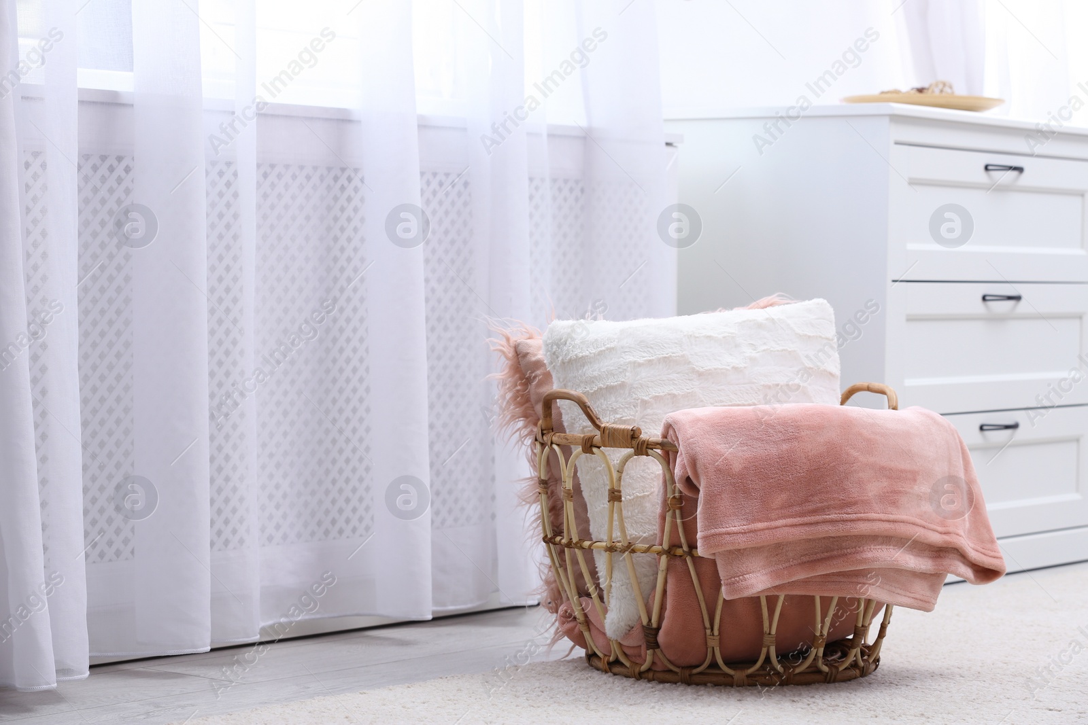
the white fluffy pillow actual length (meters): 0.43
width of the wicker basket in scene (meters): 0.52
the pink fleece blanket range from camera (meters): 2.14
